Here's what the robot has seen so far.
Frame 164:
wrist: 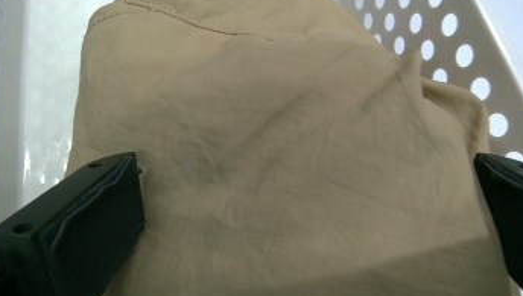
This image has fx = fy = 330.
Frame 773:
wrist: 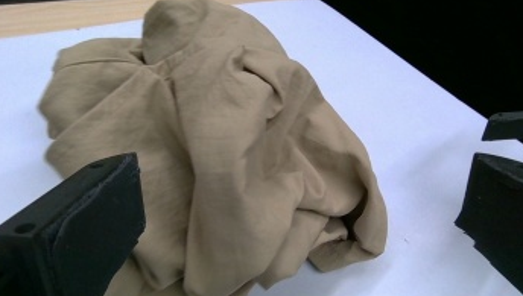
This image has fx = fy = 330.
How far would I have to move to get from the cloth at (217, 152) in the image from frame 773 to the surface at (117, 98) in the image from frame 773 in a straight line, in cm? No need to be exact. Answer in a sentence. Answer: I'd say 5cm.
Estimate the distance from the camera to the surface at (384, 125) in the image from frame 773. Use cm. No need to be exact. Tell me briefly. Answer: Roughly 38cm.
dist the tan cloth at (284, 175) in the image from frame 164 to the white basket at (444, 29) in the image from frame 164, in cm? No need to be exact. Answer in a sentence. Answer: It comes to 10cm.
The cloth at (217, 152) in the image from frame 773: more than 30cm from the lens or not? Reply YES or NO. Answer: NO.
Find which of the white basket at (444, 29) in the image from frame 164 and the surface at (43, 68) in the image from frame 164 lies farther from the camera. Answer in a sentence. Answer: The surface at (43, 68) in the image from frame 164 is more distant.
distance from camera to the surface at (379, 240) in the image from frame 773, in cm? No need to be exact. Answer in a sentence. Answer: It's about 22cm away.
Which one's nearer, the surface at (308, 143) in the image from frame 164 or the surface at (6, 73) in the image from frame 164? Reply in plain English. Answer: The surface at (308, 143) in the image from frame 164, it seems.
